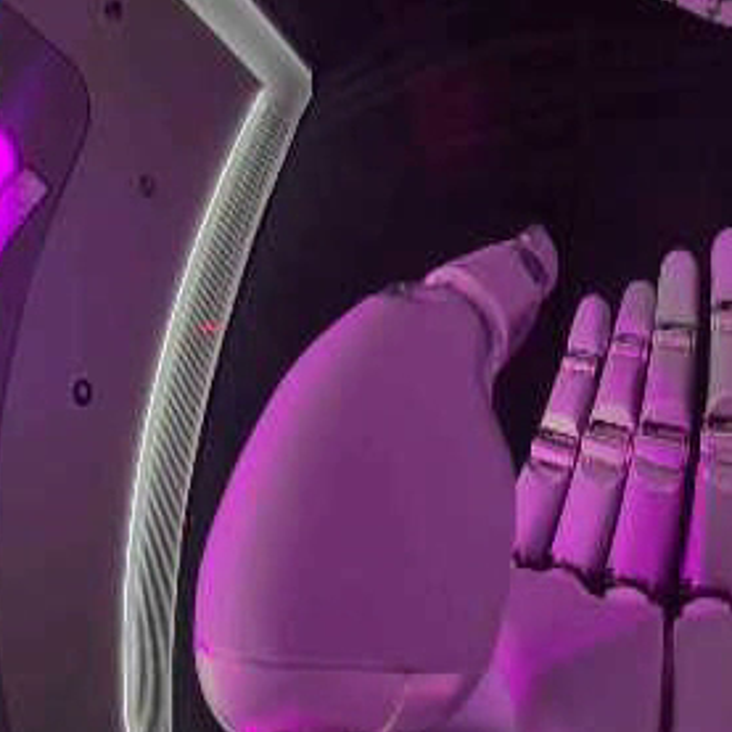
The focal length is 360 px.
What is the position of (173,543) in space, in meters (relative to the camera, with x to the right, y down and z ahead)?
(-0.727, 0.497, 1.196)

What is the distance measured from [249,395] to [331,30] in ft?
3.873

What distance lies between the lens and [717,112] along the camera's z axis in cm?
37.3

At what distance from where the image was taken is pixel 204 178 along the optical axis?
1.285 metres

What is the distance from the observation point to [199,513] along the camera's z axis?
4.037ft

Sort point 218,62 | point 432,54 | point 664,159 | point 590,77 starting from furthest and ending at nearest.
point 218,62 → point 432,54 → point 590,77 → point 664,159

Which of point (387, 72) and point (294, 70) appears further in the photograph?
point (294, 70)

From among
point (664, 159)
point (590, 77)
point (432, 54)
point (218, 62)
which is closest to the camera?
point (664, 159)

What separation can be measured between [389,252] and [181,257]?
0.869m

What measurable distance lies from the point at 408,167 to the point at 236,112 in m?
0.890

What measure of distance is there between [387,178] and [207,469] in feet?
3.229

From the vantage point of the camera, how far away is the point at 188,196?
1260mm

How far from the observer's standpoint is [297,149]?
1.350 m

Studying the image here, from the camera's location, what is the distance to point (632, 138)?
0.491 meters

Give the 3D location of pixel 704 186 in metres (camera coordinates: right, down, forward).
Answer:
(0.548, -0.253, 0.385)

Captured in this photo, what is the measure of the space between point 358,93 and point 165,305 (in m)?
0.910

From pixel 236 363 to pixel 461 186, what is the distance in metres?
0.879

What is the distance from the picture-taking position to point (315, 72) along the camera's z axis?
4.739 feet

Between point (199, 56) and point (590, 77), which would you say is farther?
point (199, 56)

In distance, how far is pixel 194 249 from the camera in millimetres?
1275

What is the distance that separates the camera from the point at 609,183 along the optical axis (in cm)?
51.4

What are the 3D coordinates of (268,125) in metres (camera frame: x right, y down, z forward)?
(-0.442, -0.772, 1.365)

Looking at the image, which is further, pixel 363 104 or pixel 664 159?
pixel 363 104
